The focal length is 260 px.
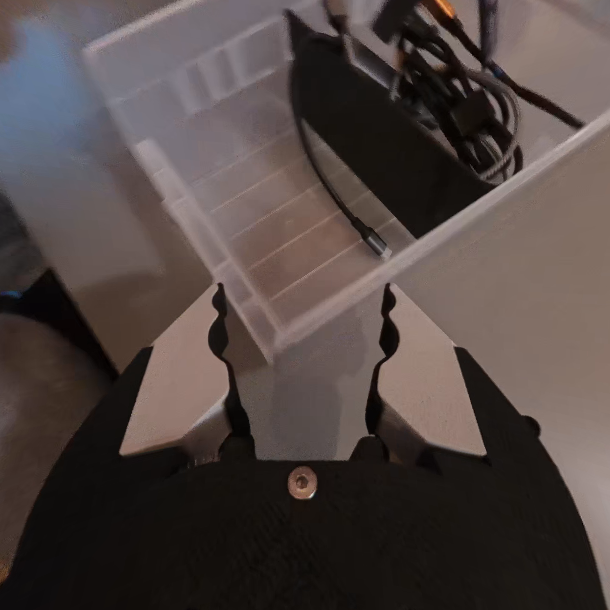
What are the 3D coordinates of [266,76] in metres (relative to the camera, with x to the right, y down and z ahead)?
(-0.039, -0.232, 0.259)

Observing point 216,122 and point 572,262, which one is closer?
point 572,262

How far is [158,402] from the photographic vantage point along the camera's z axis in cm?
7.0

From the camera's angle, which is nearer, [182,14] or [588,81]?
[182,14]

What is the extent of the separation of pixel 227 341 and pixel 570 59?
434 mm

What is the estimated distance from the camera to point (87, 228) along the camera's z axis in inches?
9.35

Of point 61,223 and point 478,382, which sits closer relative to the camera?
point 478,382

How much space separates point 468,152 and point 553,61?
0.22 m

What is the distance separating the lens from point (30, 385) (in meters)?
0.23

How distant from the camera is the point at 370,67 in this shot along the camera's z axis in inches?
7.24

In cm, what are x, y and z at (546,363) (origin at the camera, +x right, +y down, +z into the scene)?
(17.6, 4.3, 18.6)

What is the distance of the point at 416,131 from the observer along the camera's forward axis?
16.1 cm

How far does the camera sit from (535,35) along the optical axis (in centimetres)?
27.5

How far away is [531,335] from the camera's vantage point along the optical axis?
19.3 cm

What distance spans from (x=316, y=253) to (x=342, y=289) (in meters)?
0.04

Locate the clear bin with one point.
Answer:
[250,287]

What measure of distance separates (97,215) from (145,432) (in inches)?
10.36

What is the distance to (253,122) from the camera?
0.862 ft
